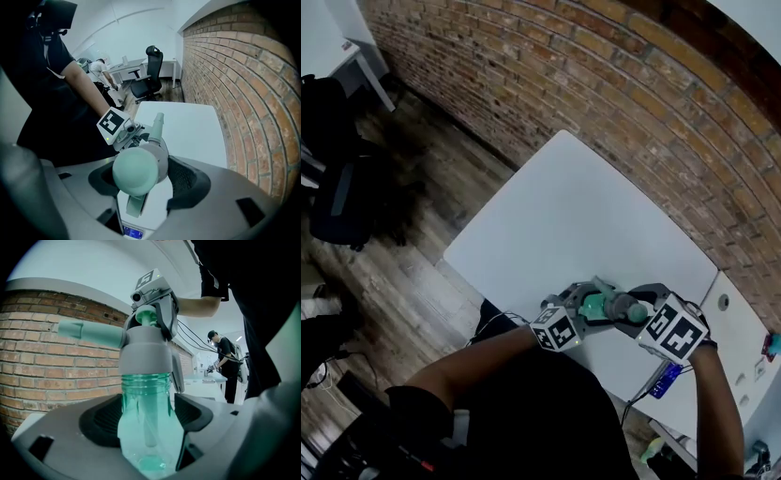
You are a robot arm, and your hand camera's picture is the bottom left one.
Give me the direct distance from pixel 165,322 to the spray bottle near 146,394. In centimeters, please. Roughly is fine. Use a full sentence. The distance of pixel 165,322 from the spray bottle near 146,394 is about 8 centimeters.
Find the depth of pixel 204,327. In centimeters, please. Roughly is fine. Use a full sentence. Pixel 204,327 sits 245 centimeters from the camera.
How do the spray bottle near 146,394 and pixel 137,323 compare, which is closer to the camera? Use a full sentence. Of pixel 137,323 and the spray bottle near 146,394, the one nearer the lens is the spray bottle near 146,394.
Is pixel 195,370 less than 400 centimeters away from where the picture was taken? yes
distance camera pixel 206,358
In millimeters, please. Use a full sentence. Pixel 206,358 sits 2518 millimeters from the camera.
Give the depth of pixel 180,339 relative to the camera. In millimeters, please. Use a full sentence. The z-distance from the camera to pixel 180,339 is 1181 millimeters.
